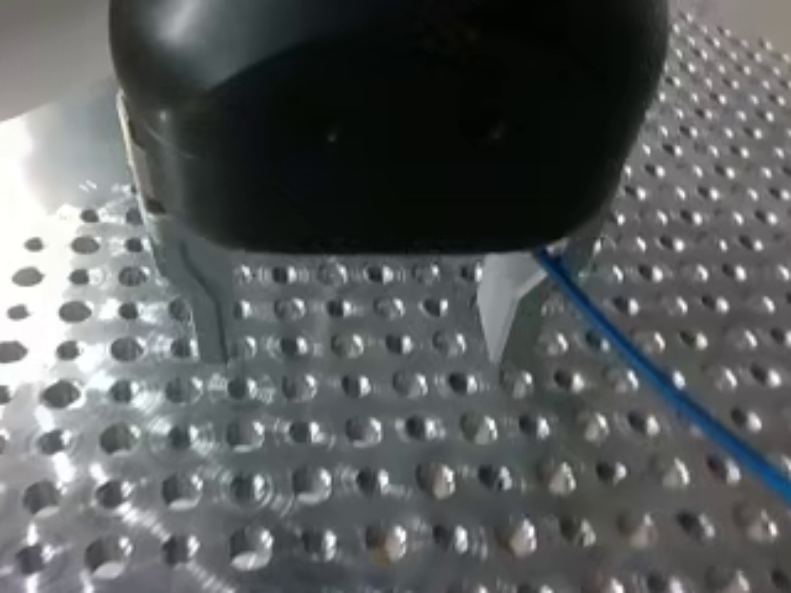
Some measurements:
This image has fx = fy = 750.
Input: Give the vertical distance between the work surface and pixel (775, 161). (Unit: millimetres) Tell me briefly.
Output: It's 0 mm up.
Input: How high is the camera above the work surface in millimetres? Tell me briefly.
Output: The camera is at 143 mm.
